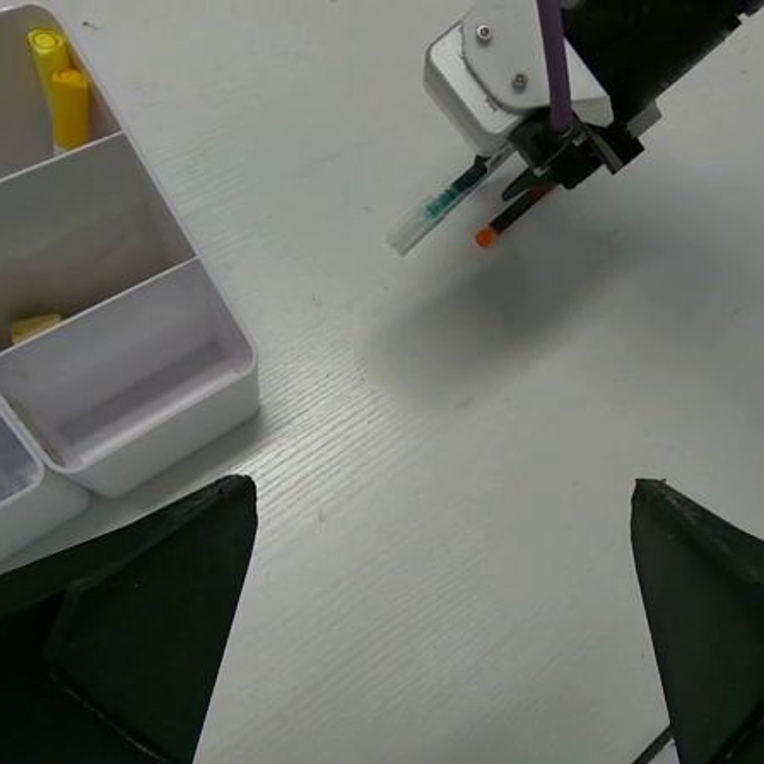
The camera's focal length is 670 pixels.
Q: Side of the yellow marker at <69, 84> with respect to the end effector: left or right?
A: Left.
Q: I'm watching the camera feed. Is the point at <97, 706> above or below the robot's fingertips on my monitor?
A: Below.
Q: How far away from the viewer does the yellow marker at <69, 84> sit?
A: 261 millimeters.
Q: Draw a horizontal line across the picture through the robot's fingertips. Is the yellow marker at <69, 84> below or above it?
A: Above.
